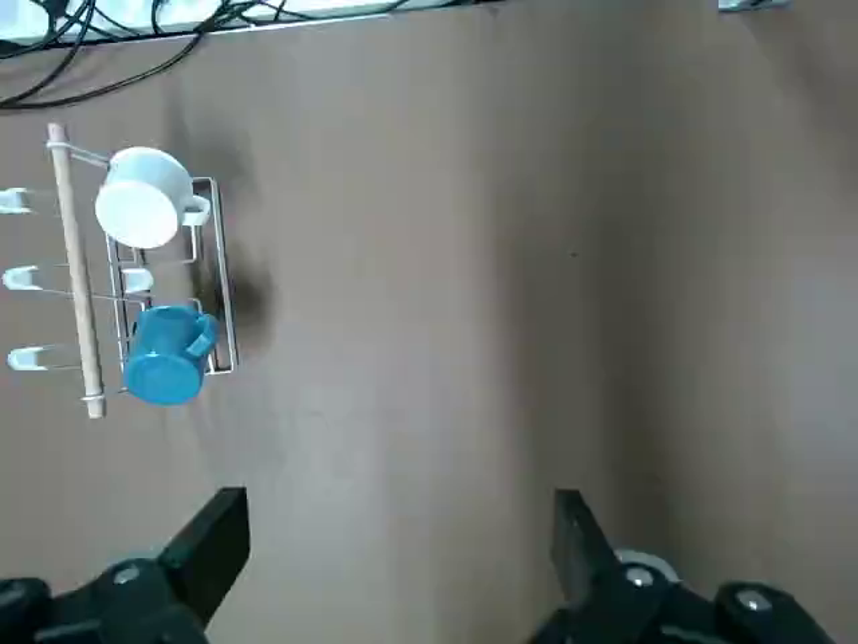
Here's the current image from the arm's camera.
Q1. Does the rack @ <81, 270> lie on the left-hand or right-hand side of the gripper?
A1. Left

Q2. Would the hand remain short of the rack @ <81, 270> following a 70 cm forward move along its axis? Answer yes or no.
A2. No

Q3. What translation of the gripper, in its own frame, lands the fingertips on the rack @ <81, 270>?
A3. 30.0 cm to the left, 6.4 cm up and 29.6 cm forward

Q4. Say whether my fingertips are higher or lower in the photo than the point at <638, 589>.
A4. Higher

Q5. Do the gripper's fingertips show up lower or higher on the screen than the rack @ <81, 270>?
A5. Lower

